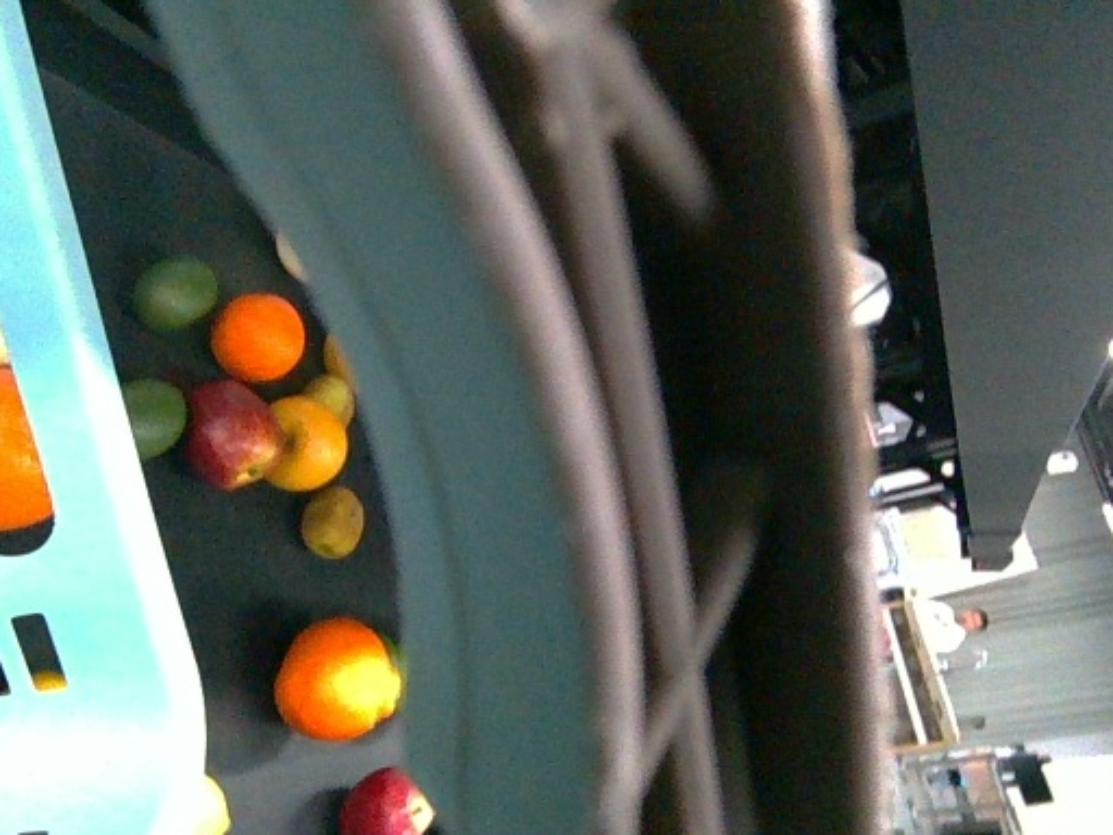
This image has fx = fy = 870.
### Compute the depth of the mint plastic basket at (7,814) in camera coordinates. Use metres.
About 0.23 m.

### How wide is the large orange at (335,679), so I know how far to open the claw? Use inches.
Close to 4 in.

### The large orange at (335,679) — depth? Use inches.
Approximately 26 in.

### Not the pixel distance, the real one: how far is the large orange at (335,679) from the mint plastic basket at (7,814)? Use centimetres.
Approximately 45 cm.

